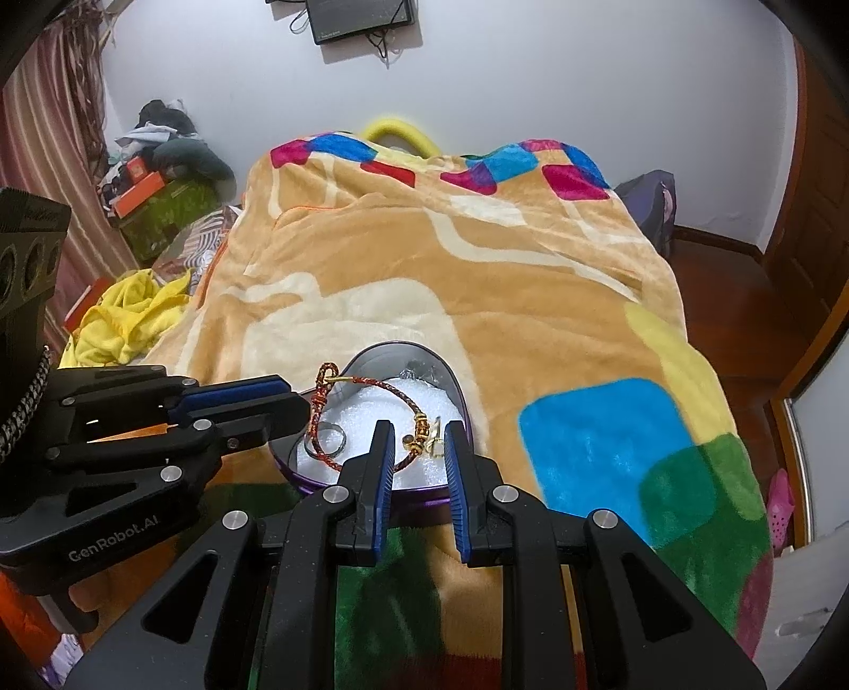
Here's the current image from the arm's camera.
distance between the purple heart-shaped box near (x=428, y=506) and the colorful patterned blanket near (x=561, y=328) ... 14.9 cm.
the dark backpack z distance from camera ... 91.7 cm.
